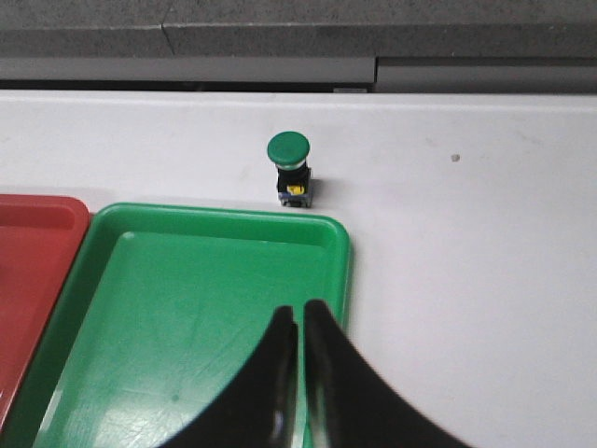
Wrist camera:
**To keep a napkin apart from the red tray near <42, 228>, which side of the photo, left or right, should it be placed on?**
Right.

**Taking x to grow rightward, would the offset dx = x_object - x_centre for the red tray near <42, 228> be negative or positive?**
Negative.

